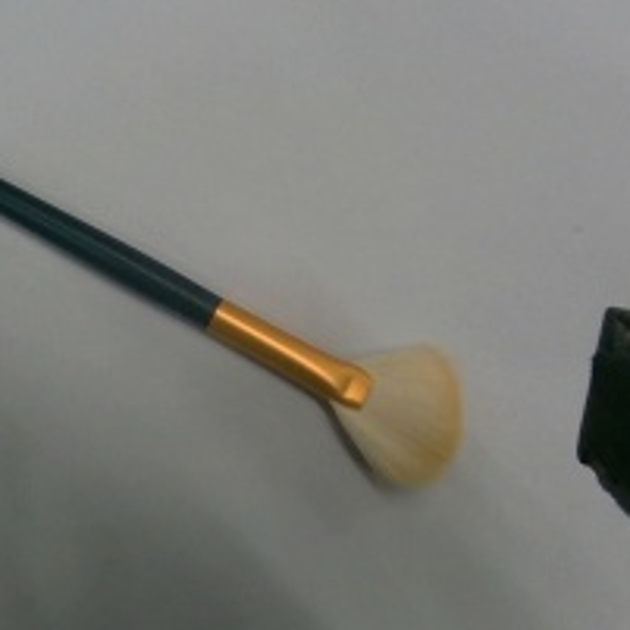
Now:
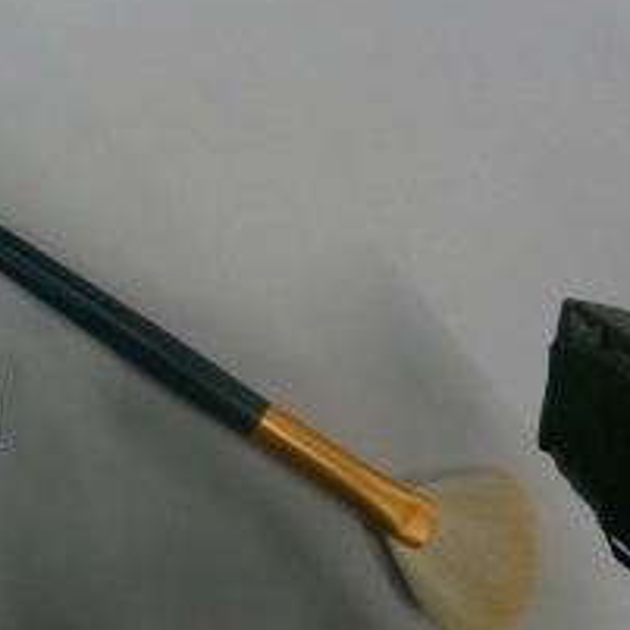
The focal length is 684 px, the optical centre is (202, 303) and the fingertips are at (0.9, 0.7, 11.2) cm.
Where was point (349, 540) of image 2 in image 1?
[303, 414]
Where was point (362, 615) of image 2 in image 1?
[318, 477]
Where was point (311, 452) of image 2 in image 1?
[262, 336]
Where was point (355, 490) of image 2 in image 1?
[300, 364]
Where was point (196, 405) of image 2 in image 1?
[163, 307]
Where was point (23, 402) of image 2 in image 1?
[28, 329]
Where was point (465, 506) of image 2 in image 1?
[397, 373]
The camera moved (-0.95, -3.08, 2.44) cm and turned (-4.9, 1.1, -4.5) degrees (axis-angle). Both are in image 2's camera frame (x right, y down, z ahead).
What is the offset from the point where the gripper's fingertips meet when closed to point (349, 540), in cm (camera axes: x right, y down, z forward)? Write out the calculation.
Match in image 1: (303, 414)
Lens distortion: small
With the camera's turn undone = (303, 414) rotated by (4.9, -1.1, 4.5) degrees = (282, 361)
Shift in y = 361 - 540 = -179 px
Pixels from centre = 361 - 303 = 58 px
Depth = (focal length * move down - pixels from centre * move ahead) / shift = (684 * (-3.08) - 58 * 2.44) / (-179) = (-2106.72 - 141.52) / (-179) = -2248.24 / (-179) = 12.6 cm
Right of the camera = (x - centre x) * depth / focal length = (349 - 202) * 12.6 / 684 = 2.7 cm
Down from the camera = (y - centre y) * depth / focal length = (540 - 303) * 12.6 / 684 = 4.4 cm
From the fingertips = (right, down, depth) - fingertips = (2.7, 4.4, 12.6) - (0.9, 0.7, 11.2) = (1.8, 3.7, 1.4) cm
If I closed now, would that point be between the fingertips? no
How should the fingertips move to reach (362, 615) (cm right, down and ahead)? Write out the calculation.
Match in image 1: (318, 477)
Lens distortion: small
With the camera's turn undone = (318, 477) rotated by (4.9, -1.1, 4.5) degrees = (291, 423)
Shift in y = 423 - 615 = -192 px
Pixels from centre = 423 - 303 = 120 px
Depth = (focal length * move down - pixels from centre * move ahead) / shift = (684 * (-3.08) - 120 * 2.44) / (-192) = (-2106.72 - 292.8) / (-192) = -2399.52 / (-192) = 12.5 cm
Right of the camera = (x - centre x) * depth / focal length = (362 - 202) * 12.5 / 684 = 2.9 cm
Down from the camera = (y - centre y) * depth / focal length = (615 - 303) * 12.5 / 684 = 5.7 cm
From the fingertips = (right, down, depth) - fingertips = (2.9, 5.7, 12.5) - (0.9, 0.7, 11.2) = (2.0, 5.0, 1.3) cm
If I closed now, would that point be between the fingertips? no
